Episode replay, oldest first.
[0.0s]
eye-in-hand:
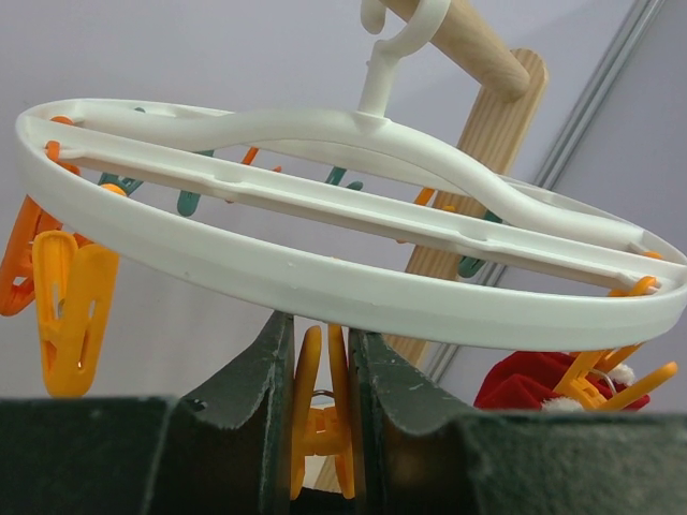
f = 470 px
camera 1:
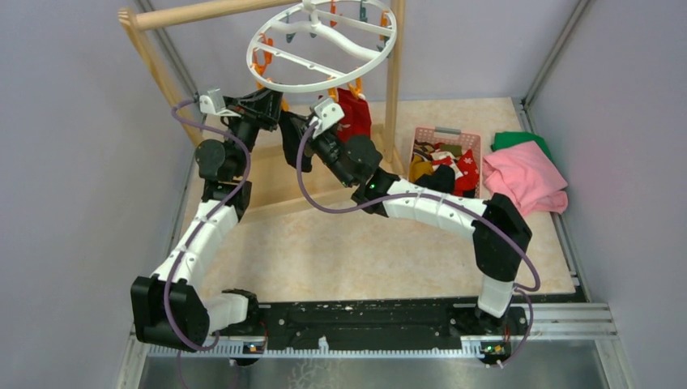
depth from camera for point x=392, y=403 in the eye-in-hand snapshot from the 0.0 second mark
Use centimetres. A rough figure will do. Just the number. 7
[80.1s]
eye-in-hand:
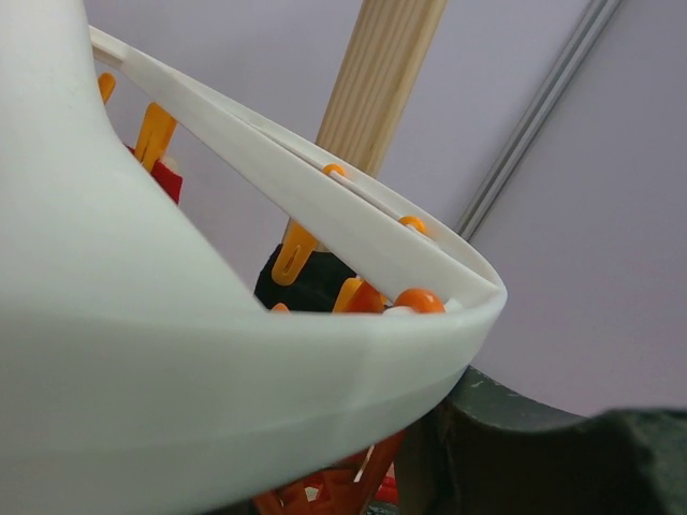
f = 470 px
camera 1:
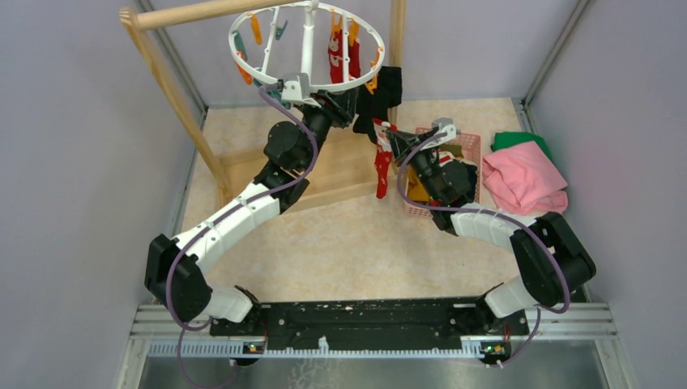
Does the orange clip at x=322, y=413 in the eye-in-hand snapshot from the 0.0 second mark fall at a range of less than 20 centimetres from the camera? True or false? True.
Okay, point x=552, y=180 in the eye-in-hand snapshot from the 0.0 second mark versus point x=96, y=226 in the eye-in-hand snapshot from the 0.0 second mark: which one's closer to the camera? point x=96, y=226 in the eye-in-hand snapshot from the 0.0 second mark
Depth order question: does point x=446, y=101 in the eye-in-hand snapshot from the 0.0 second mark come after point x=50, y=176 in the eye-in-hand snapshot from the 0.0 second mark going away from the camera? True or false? True.
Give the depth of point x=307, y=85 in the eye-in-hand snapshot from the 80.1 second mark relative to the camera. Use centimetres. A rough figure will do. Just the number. 54
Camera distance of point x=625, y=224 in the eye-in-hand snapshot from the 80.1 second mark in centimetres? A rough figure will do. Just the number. 68
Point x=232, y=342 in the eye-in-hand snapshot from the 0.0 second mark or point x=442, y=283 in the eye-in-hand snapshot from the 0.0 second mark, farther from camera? point x=232, y=342 in the eye-in-hand snapshot from the 0.0 second mark
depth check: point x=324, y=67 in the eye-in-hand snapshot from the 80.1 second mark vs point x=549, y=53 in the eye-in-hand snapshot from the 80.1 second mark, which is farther point x=549, y=53 in the eye-in-hand snapshot from the 80.1 second mark
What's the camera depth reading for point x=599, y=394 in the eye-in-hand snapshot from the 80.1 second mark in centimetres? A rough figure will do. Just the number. 70
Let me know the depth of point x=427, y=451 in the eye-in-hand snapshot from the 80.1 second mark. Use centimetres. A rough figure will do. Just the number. 8
